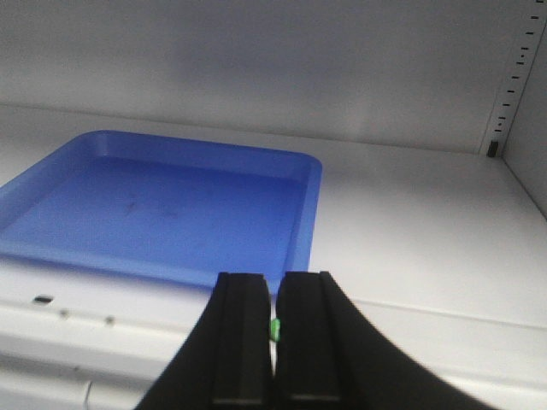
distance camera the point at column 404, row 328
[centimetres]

33.9 centimetres.

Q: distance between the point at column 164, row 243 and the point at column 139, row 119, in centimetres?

roughly 36.4 centimetres

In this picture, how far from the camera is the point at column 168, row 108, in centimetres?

Depth: 69.6 centimetres.

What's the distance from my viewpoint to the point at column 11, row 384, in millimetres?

About 351 millimetres from the camera.

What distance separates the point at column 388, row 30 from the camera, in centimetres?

59.2 centimetres.

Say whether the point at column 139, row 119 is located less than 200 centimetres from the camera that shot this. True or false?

True

